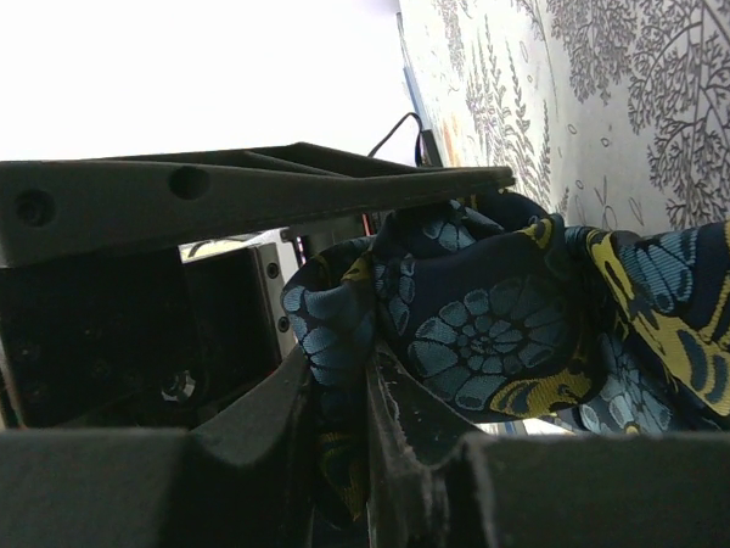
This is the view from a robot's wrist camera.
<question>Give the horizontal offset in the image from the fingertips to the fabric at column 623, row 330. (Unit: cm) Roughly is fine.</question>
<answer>6 cm right, roughly.</answer>
